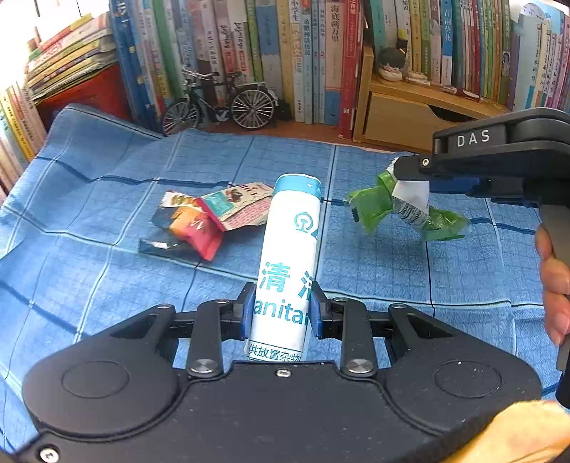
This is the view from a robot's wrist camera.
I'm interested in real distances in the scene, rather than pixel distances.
distance from pixel 398,40 to pixel 218,42: 0.241 metres.
pixel 75,117 or pixel 399,201 in front: Pixel 399,201.
pixel 486,155 or pixel 65,181 farther away: Pixel 65,181.
viewer distance to pixel 158,59: 0.303 metres.
